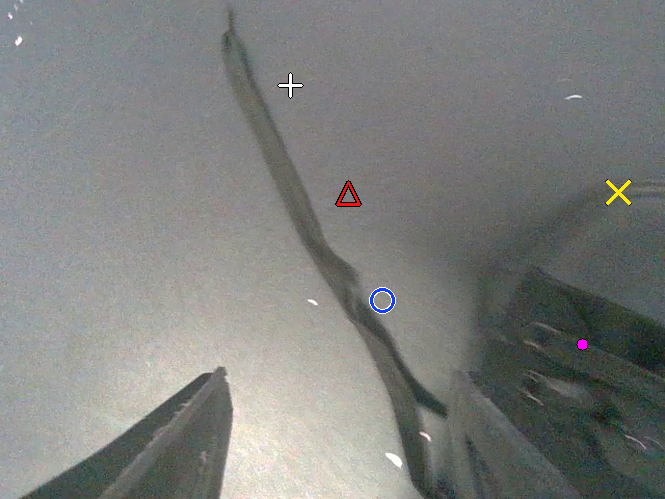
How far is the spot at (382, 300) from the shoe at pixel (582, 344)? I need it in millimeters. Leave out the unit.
82
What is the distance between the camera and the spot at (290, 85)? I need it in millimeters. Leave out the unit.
214
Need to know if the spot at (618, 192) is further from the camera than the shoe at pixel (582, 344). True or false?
True.
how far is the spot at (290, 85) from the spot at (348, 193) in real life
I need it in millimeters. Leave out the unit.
67
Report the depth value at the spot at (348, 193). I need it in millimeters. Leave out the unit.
200
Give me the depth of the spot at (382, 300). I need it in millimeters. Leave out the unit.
191
